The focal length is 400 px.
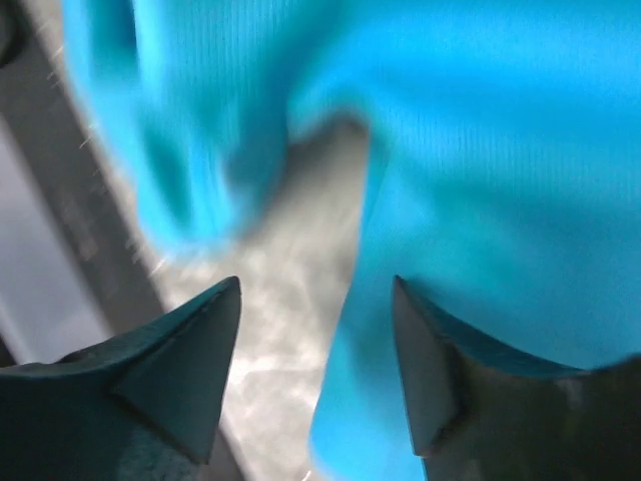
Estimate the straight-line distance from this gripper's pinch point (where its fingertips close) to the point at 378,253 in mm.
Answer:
27

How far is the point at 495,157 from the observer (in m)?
0.115

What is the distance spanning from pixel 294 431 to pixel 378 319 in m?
0.136

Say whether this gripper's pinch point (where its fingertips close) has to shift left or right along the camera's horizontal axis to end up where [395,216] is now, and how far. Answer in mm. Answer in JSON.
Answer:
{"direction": "right", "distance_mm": 29}

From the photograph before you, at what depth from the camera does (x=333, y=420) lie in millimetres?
183

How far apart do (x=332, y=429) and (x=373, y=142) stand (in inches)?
5.20

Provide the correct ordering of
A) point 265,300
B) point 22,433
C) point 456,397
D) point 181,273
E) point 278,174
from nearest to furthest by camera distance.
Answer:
point 22,433 → point 456,397 → point 278,174 → point 265,300 → point 181,273

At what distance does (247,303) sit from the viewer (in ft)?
0.748

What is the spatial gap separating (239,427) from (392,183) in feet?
0.784

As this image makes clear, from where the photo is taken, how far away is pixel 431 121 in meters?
0.121

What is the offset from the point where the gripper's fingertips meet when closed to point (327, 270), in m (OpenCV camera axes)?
(0.005, -0.004, 0.035)

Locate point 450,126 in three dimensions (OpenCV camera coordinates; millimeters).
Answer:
(37, -34, 118)

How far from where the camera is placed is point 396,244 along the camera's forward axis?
14.6 cm

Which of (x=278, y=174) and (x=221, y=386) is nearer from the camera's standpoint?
(x=221, y=386)

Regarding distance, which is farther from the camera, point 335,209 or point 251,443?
point 251,443

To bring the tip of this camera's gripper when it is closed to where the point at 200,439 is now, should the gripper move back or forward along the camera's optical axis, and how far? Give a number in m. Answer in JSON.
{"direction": "back", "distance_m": 0.044}

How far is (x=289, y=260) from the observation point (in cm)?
19.5

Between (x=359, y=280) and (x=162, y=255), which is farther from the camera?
(x=162, y=255)

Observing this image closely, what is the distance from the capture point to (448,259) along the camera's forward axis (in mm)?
138

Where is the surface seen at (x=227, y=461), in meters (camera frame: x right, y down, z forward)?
(-0.084, 0.186, 0.326)

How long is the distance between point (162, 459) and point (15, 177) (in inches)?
14.89

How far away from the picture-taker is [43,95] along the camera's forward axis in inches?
10.65

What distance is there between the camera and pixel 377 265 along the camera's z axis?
15.2 cm

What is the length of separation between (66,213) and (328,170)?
0.260 metres

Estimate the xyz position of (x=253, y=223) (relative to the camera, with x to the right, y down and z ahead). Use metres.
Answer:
(-0.038, -0.007, 0.200)

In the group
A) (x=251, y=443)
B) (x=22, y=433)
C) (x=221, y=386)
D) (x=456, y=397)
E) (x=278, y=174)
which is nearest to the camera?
(x=22, y=433)

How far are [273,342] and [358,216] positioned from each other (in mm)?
105
